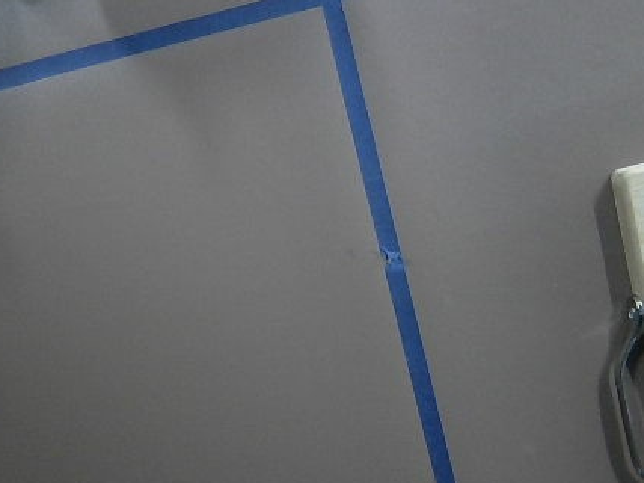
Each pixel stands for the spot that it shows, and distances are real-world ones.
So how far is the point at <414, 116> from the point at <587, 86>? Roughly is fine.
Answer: about 0.08m
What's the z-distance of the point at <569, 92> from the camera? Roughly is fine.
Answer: about 0.34m
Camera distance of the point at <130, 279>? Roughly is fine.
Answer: about 0.36m
